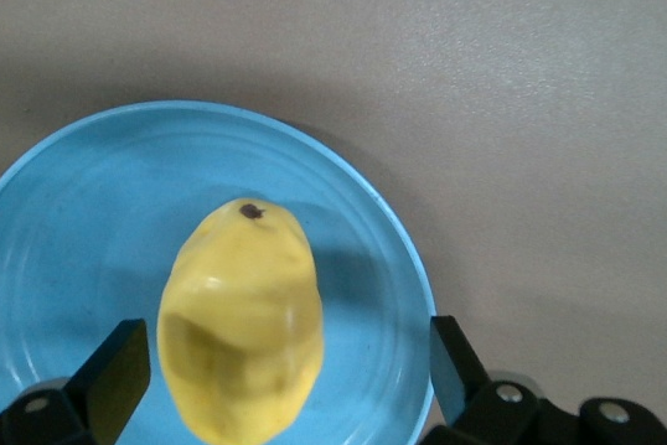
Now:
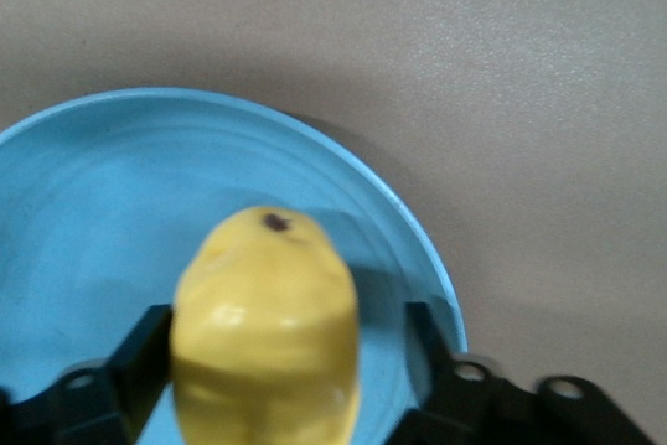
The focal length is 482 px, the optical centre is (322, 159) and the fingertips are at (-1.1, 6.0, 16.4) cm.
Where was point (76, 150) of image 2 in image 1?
[104, 153]
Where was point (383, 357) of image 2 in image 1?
[369, 333]
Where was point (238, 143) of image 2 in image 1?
[243, 146]
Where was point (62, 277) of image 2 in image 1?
[91, 262]
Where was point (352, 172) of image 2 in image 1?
[339, 171]
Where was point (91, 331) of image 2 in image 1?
[115, 311]
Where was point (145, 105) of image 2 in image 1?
[162, 115]
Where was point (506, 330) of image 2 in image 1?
[475, 309]
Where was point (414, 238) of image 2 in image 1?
[391, 228]
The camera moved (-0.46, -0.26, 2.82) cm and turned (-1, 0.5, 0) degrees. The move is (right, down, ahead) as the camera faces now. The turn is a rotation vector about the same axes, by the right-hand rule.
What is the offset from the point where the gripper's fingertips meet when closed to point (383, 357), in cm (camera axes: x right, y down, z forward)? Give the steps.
Match in image 1: (369, 333)
Lens distortion: small
With the camera's turn undone = (369, 333) rotated by (1, -0.5, 0) degrees = (364, 323)
Parallax in y = 323 - 357 = -34 px
Pixels from centre = 323 - 159 = 164 px
Depth = (focal length * move down - pixels from centre * move ahead) / parallax = (482 * (-0.26) - 164 * 2.82) / (-34) = (-125.32 - 462.48) / (-34) = -587.8 / (-34) = 17.3 cm
Right of the camera = (x - centre x) * depth / focal length = (383 - 322) * 17.3 / 482 = 2.2 cm
Down from the camera = (y - centre y) * depth / focal length = (357 - 159) * 17.3 / 482 = 7.1 cm
Offset = (right, down, depth) - fingertips = (2.2, 7.1, 17.3) - (-1.1, 6.0, 16.4) = (3.3, 1.1, 0.9) cm
Between the fingers? maybe
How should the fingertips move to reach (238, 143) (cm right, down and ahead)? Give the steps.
Match in image 1: (243, 146)
Lens distortion: small
With the camera's turn undone = (243, 146) rotated by (1, -0.5, 0) degrees = (239, 138)
Parallax in y = 138 - 143 = -5 px, too small to triangulate
Depth by eye ≈ 16.0 cm
Right of the camera = (x - centre x) * depth / focal length = (238 - 322) * 16.0 / 482 = -2.8 cm
Down from the camera = (y - centre y) * depth / focal length = (143 - 159) * 16.0 / 482 = -0.5 cm
Offset = (right, down, depth) - fingertips = (-2.8, -0.5, 16.0) - (-1.1, 6.0, 16.4) = (-1.7, -6.5, -0.4) cm
Between the fingers? no
